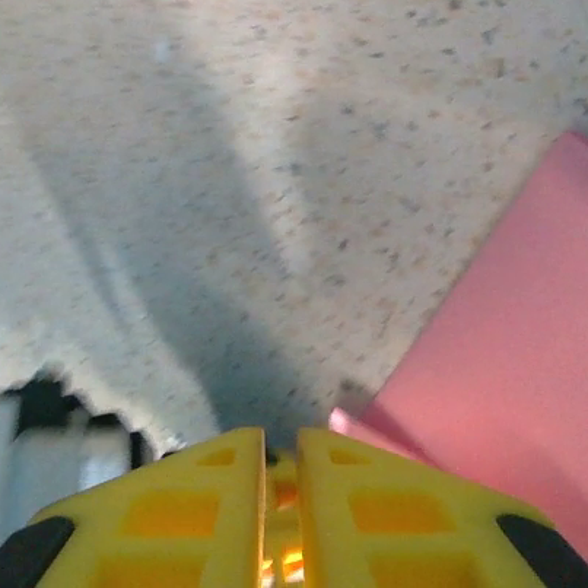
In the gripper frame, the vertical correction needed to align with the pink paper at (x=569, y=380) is 1 in down.
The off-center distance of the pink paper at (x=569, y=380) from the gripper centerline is 3 in right.
